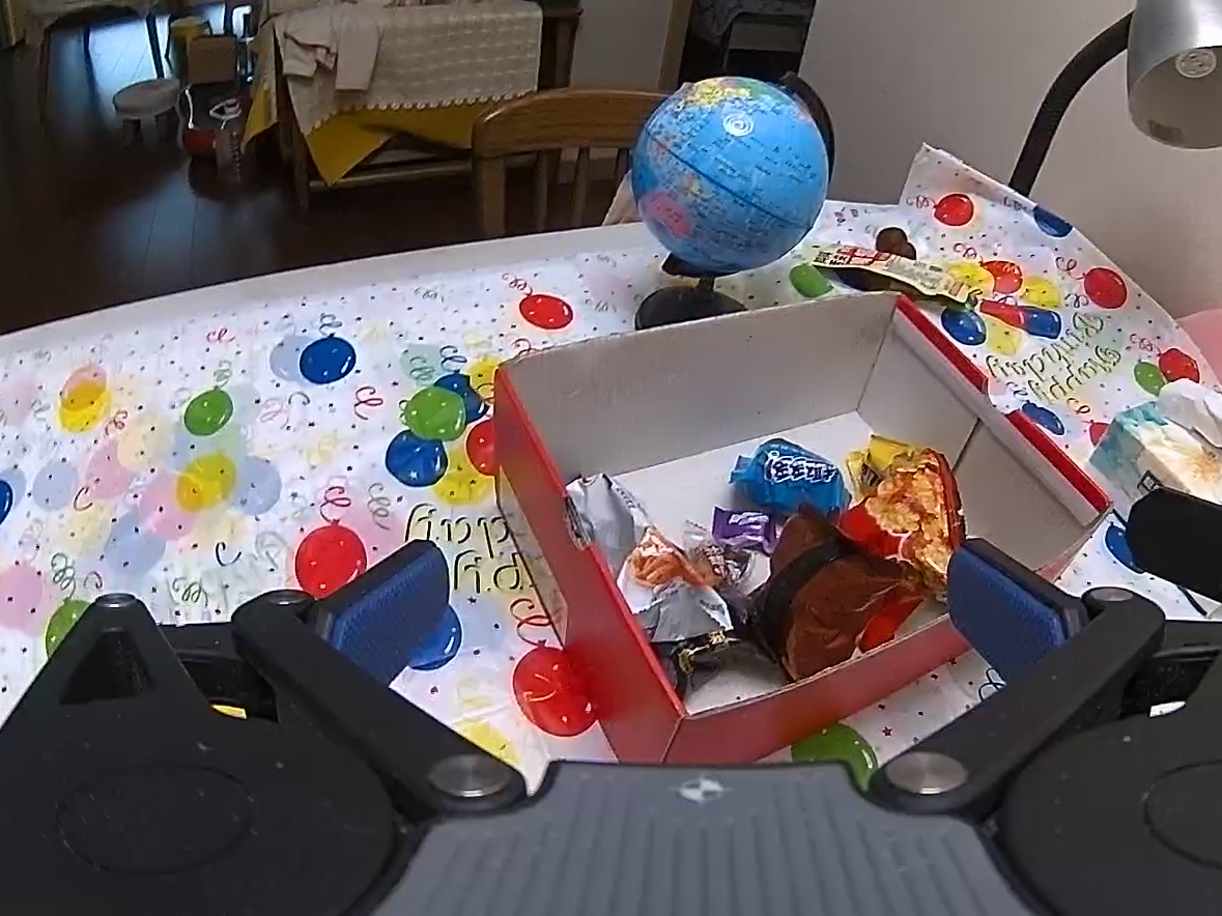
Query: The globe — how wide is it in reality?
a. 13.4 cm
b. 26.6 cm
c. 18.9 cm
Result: a
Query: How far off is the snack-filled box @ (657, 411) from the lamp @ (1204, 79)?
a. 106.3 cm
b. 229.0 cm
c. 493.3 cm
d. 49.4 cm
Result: d
